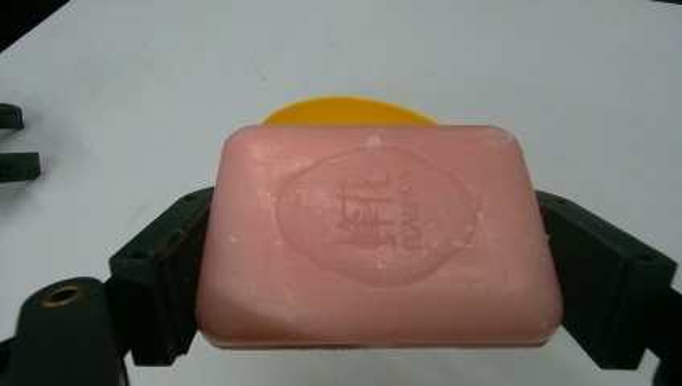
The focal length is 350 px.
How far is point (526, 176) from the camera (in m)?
0.08
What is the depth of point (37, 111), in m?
0.34
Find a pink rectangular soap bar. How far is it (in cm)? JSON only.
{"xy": [378, 242], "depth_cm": 7.4}
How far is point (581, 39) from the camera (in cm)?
26.6
